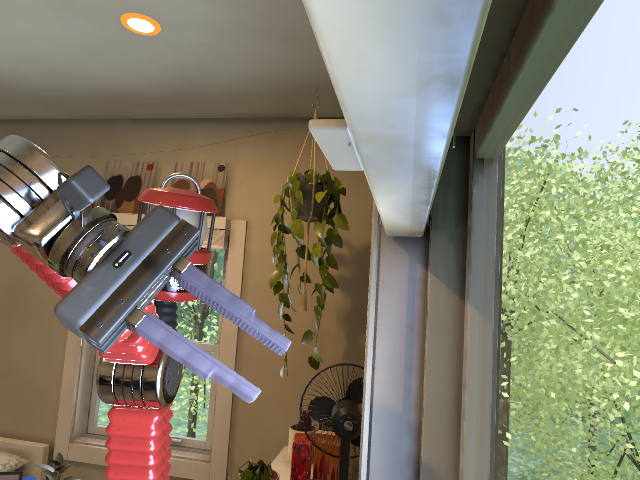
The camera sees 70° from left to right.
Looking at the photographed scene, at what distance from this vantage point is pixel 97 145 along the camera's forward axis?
2639mm

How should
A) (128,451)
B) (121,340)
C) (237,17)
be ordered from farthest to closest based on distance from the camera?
1. (237,17)
2. (128,451)
3. (121,340)

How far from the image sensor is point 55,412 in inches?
98.72

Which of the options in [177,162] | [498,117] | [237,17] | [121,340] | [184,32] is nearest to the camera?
[498,117]

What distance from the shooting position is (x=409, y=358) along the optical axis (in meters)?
0.621

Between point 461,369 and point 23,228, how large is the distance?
50.3cm

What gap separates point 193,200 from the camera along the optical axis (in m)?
0.896

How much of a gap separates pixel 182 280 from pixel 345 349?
1917 mm

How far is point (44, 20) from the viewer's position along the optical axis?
5.366 feet

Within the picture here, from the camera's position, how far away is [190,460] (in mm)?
2332

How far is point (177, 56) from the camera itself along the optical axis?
1840 mm

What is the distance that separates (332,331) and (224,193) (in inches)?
36.41

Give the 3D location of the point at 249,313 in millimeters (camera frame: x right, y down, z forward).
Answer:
(-65, 68, 423)

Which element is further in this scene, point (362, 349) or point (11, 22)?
point (362, 349)

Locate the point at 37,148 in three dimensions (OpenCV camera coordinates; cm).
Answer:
(-24.5, -7.9, 39.9)

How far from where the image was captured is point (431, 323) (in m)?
0.597

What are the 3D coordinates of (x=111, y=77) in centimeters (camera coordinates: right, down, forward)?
(-94.3, -73.5, 208.0)

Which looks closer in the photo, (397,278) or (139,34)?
(397,278)

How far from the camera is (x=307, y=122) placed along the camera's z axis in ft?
7.932

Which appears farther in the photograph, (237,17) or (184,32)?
(184,32)

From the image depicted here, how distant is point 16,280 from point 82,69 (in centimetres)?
135.9

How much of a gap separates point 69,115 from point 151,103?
24.71 inches

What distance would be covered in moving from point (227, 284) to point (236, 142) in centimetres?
76.3
